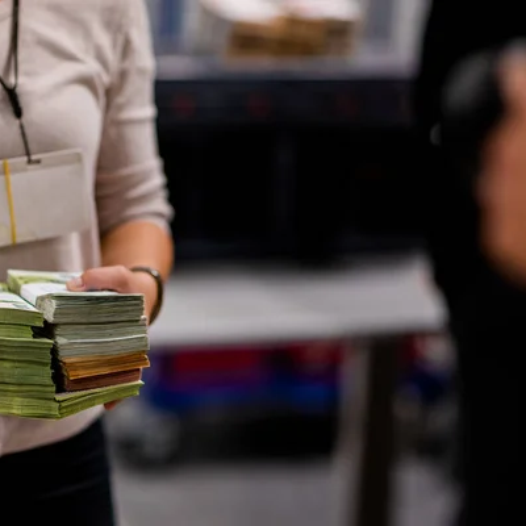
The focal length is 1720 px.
> The spot at pixel x=55, y=441 is how far from the white badge card @ x=37, y=199? A rough figure will do. Spell it out.
Twenty-four centimetres.
> Depth reading at the white badge card? A rough figure will do. Spell it out.
One hundred fifty-six centimetres.
> Can you tell how far the black wristwatch is from the camera? A rough figure will do. Spell it out.
One hundred sixty-two centimetres.
